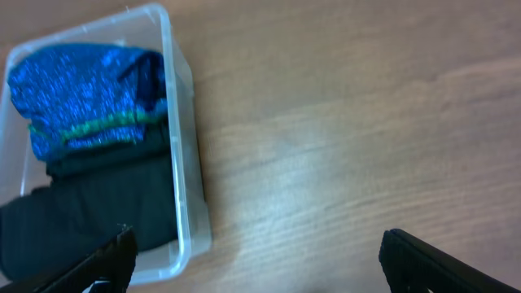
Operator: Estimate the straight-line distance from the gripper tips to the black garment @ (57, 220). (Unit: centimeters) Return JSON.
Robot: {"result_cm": 35.4}
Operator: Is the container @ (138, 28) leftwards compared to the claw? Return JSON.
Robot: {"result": true}
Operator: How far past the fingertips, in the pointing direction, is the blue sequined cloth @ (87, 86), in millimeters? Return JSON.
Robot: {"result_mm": 278}
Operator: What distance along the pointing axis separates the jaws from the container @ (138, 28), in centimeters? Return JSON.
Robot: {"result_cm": 39.2}
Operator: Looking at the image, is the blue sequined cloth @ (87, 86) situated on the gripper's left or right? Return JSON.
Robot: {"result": "left"}
